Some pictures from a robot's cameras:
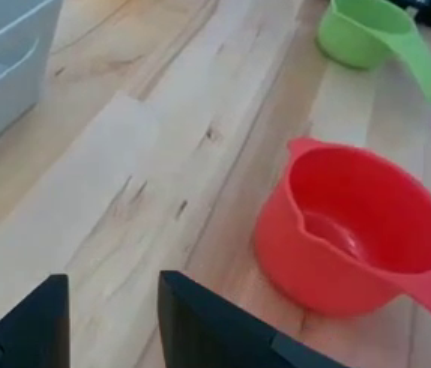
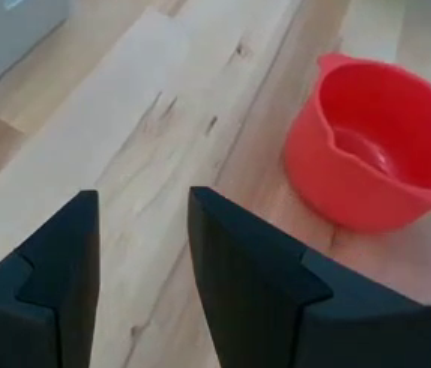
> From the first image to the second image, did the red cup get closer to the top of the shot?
yes
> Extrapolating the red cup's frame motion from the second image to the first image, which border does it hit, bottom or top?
bottom
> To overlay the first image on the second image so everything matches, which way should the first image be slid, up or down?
up
